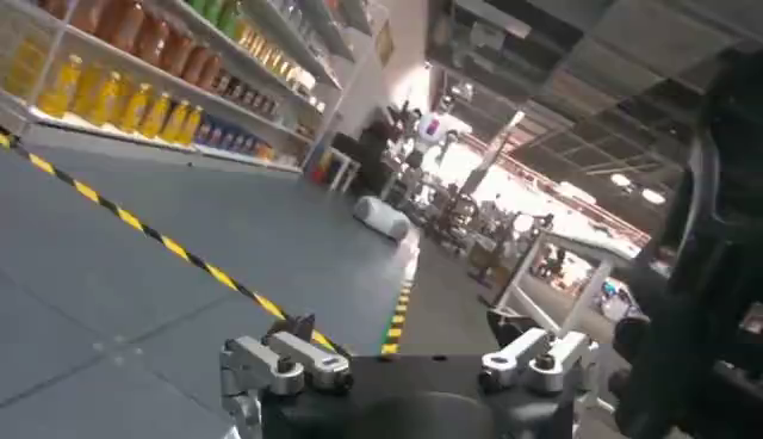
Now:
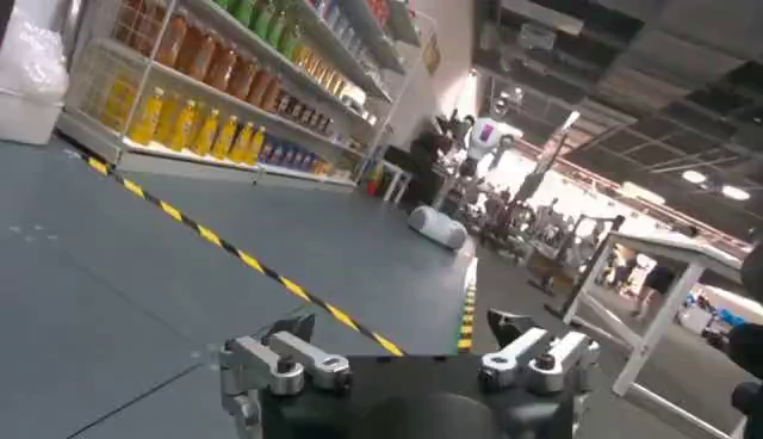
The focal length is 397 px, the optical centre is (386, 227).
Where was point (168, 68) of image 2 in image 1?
[87, 35]
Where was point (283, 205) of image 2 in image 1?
[219, 190]
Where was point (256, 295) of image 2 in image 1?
[177, 283]
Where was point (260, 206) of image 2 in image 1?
[193, 190]
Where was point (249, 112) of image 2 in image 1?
[184, 90]
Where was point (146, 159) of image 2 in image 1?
[58, 132]
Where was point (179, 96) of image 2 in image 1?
[100, 66]
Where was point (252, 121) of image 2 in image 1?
[187, 99]
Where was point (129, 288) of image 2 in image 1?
[24, 275]
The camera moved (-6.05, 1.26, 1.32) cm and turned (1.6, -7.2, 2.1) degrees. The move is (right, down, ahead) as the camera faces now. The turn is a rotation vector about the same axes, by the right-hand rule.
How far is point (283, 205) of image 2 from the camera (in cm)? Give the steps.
Same point in image 1: (219, 190)
Lens distortion: small
With the camera's turn undone = (219, 190) rotated by (-1.6, 7.2, -2.1) degrees = (274, 207)
Disparity in x = 274 − 283 = -9 px, too small to triangulate
Depth ≈ 248.2 cm
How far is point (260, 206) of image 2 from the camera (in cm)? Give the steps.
Same point in image 1: (193, 190)
Lens distortion: small
With the camera's turn undone = (193, 190) rotated by (-1.6, 7.2, -2.1) degrees = (251, 209)
Disparity in x = 251 − 260 = -9 px, too small to triangulate
Depth ≈ 217.9 cm
